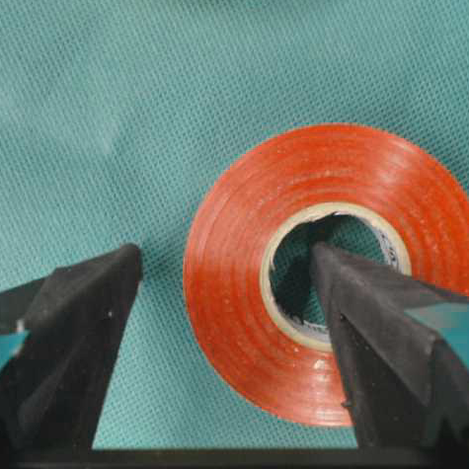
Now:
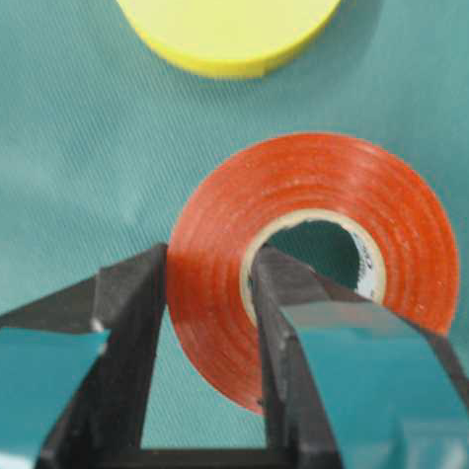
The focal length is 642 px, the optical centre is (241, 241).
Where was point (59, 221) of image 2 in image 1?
[25, 153]
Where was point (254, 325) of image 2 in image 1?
moved
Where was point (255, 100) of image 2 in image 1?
[253, 2]
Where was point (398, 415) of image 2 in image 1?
on the gripper
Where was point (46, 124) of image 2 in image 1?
[5, 37]
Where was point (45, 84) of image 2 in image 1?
out of view
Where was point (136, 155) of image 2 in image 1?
[113, 72]
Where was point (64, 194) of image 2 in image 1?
[29, 120]
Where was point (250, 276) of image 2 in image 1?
moved
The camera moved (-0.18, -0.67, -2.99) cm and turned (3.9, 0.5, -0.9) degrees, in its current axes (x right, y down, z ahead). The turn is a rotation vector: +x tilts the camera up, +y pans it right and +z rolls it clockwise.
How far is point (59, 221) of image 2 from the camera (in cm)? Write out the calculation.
Same point in image 1: (25, 153)
Lens distortion: small
With the camera's turn undone = (25, 153) rotated by (-3.9, -0.5, 0.9) degrees = (21, 194)
Disparity in x = 21 − 59 = -38 px
Pixels from centre = 21 − 241 = -220 px
Depth = (focal length × move right − pixels from centre × move ahead) / disparity = (642 × (-0.18) − (-220) × (-2.99)) / (-38) = (-115.56 − 657.8) / (-38) = -773.36 / (-38) = 20.4 cm
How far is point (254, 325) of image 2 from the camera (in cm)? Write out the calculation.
Same point in image 1: it moved, so can't triangulate
Estimated depth ≈ 11.2 cm
